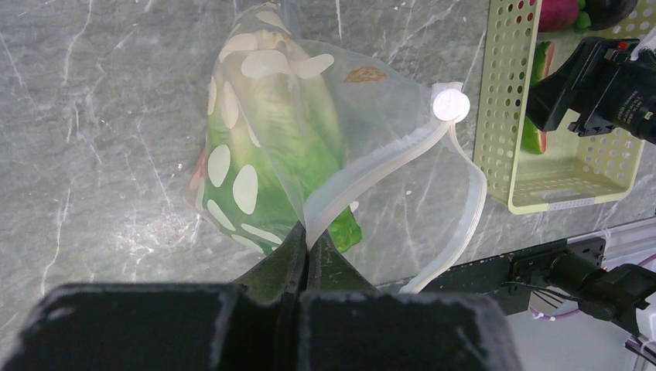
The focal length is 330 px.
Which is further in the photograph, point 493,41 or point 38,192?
point 493,41

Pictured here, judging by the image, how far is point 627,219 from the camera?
0.60 meters

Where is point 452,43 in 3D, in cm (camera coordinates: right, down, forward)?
(15.5, -17.9, 41.1)

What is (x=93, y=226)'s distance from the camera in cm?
35.8

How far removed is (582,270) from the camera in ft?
1.69

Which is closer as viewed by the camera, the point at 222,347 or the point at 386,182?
the point at 222,347

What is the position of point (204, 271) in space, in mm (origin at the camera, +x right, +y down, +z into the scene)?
(-150, 103, 408)

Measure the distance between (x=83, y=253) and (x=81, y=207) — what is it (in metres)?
0.05

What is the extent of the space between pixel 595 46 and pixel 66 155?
52.6cm

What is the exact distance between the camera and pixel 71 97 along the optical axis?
0.32 m

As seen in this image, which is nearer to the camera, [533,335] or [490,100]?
[490,100]

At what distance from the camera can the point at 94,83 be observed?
32.1 cm

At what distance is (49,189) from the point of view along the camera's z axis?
0.34m

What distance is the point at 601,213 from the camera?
1.901 feet

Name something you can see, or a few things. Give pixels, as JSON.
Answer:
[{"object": "lettuce", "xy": [271, 148]}, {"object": "zip-top bag", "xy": [363, 116]}, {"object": "zipper", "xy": [387, 165]}]

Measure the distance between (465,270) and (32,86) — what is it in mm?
584

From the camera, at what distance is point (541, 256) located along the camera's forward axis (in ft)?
1.81

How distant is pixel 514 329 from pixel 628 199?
30.9cm
